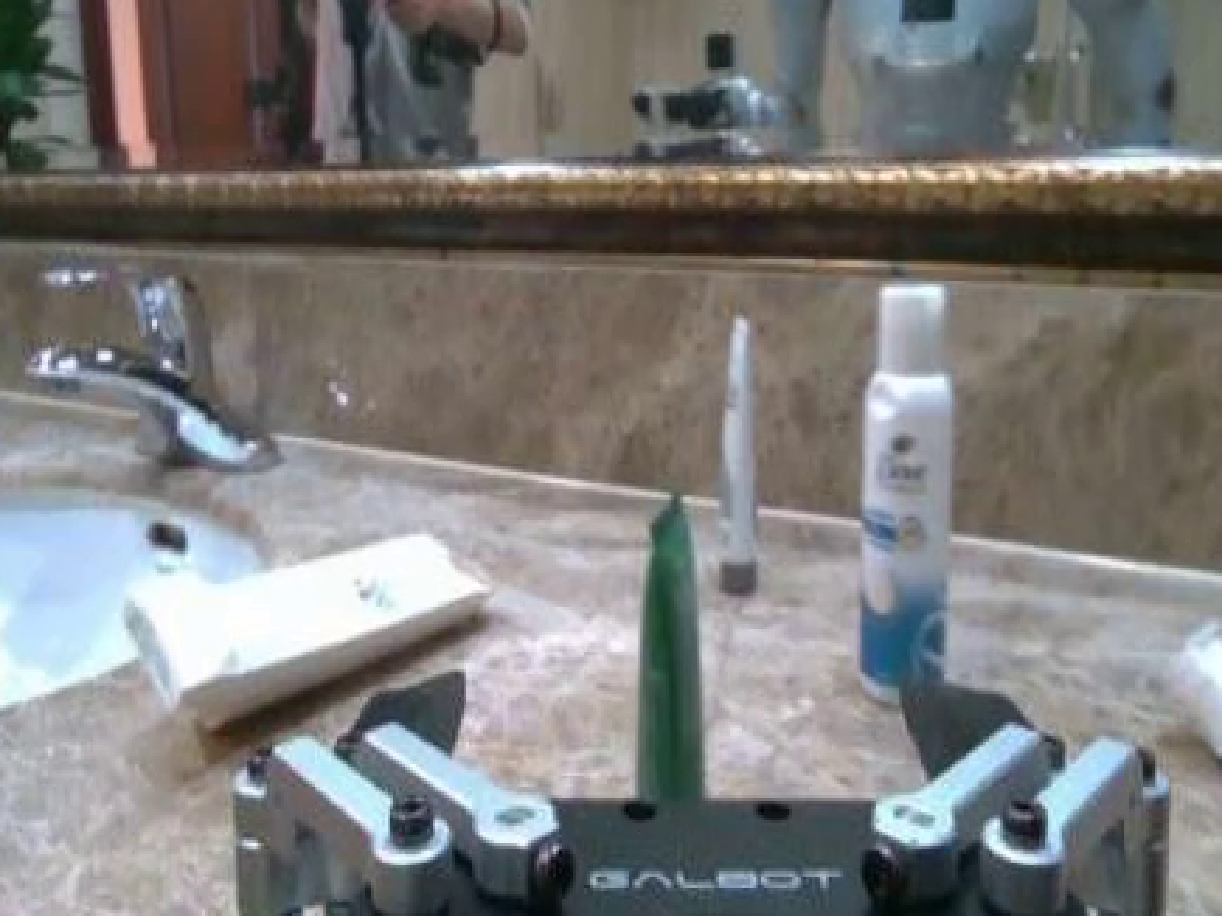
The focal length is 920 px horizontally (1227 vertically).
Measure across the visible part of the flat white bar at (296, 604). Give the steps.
Physical span ≈ 15.8 cm
Edge pixels: (146, 669), (438, 544)
Apparent span = sqrt((438 - 146)^2 + (669 - 544)^2) = 318 px
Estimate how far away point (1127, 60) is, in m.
1.255
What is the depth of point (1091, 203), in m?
0.511
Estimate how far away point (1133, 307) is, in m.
0.519
